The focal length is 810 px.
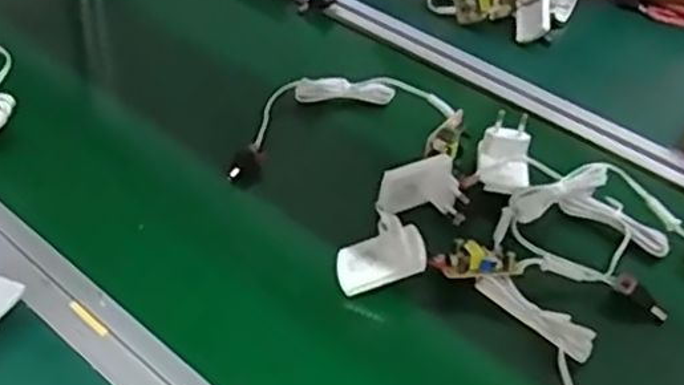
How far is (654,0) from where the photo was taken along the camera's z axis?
3.052 feet

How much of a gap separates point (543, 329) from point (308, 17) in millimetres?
473

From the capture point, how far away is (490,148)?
651 mm

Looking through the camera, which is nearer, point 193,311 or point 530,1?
point 193,311

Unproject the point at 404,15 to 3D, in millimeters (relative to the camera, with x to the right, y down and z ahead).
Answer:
(68, -192, 881)

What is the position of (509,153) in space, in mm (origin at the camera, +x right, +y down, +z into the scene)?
(134, -31, 653)

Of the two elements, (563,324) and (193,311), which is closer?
(563,324)

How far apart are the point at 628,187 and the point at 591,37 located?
17.11 inches

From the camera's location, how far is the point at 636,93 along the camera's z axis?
1.023 m

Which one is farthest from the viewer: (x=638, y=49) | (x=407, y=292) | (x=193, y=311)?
(x=638, y=49)

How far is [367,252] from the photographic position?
0.555 meters

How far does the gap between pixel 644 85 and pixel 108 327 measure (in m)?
0.762

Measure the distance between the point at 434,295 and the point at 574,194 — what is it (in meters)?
0.140

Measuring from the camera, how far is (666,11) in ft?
3.060

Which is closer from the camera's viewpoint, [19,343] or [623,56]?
[19,343]

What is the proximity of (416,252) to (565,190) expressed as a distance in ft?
0.486

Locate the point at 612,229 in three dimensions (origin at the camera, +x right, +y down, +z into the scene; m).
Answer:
(0.207, 0.028, 0.622)

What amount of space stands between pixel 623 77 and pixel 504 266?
0.559 meters

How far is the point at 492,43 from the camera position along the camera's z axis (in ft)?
2.902

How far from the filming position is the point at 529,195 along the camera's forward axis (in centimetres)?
61.4

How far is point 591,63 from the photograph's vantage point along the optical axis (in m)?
1.026

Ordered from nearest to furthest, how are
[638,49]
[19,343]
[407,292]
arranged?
[19,343], [407,292], [638,49]

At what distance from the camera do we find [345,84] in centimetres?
72.5
